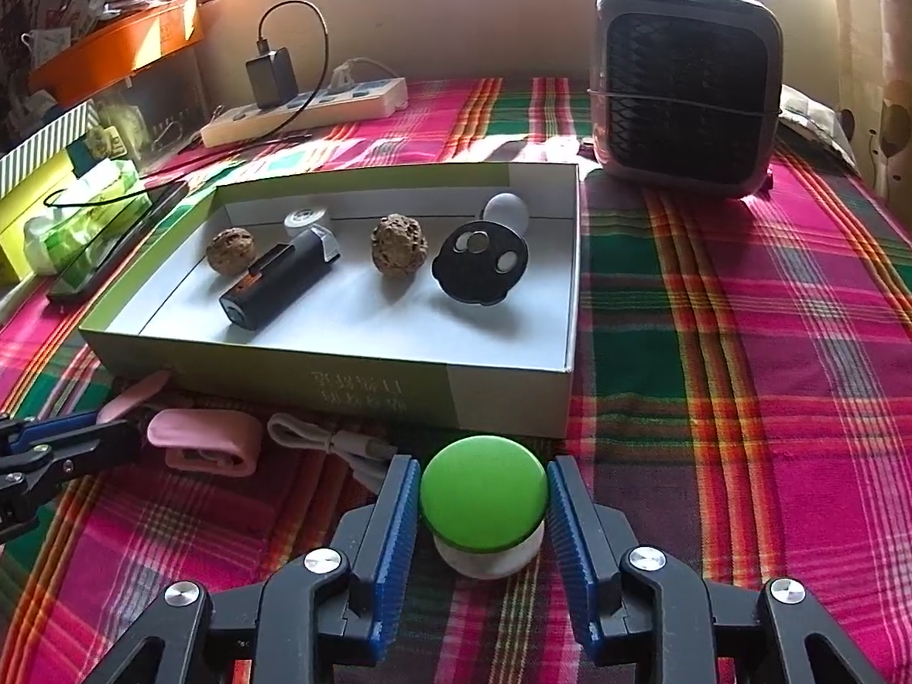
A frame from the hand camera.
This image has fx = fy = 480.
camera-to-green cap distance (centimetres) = 11
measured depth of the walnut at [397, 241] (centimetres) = 22
